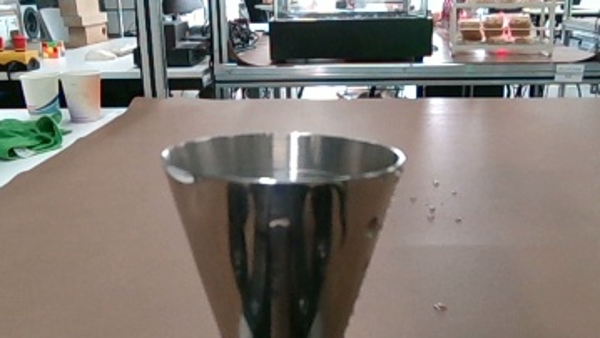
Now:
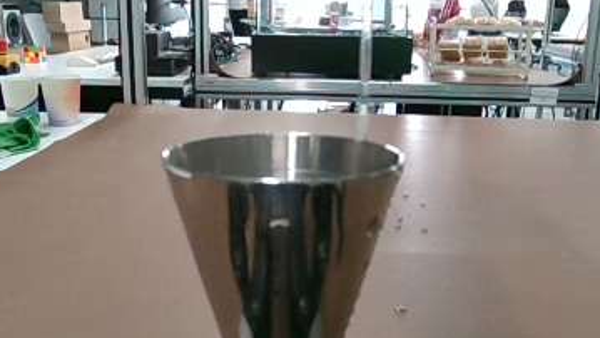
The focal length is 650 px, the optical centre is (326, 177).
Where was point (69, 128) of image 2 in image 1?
[91, 124]
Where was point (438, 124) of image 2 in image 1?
[463, 107]
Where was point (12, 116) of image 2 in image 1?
[34, 114]
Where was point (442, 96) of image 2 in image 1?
[463, 76]
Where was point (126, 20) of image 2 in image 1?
[142, 12]
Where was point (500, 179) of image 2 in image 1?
[533, 163]
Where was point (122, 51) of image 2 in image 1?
[140, 42]
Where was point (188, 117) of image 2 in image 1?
[208, 109]
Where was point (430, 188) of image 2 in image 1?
[459, 175]
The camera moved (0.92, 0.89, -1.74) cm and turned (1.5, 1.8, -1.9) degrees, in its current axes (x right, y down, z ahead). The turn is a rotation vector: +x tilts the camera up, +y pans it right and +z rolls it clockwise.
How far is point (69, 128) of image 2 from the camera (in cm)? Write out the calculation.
In image 1: (91, 124)
Lens distortion: small
Without the rotation = (91, 124) rotated by (-1.5, -1.8, 1.9) degrees = (70, 132)
Disparity in y = 132 − 128 = 4 px, too small to triangulate
Depth by eye ≈ 117.0 cm
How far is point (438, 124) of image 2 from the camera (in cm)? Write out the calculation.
In image 1: (463, 107)
Lens distortion: small
Without the rotation = (463, 107) rotated by (-1.5, -1.8, 1.9) degrees = (443, 129)
Disparity in x = 443 − 438 = 5 px, too small to triangulate
Depth by eye ≈ 122.5 cm
